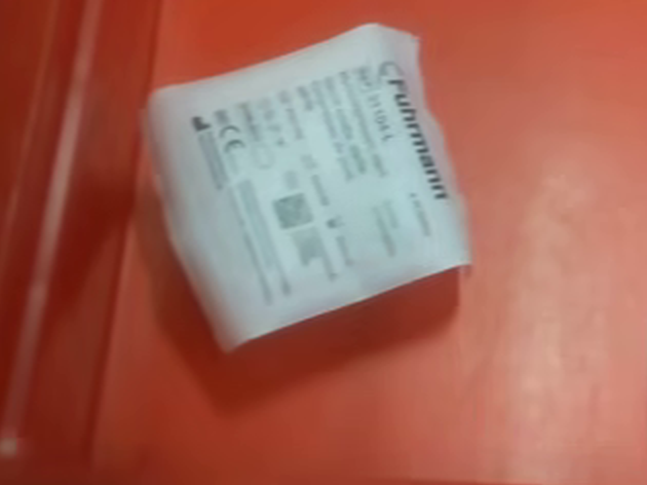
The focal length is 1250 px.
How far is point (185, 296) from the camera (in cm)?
33.1
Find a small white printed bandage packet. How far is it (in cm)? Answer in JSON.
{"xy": [302, 169], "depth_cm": 31.5}
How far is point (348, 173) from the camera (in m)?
0.316
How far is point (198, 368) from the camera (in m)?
0.323
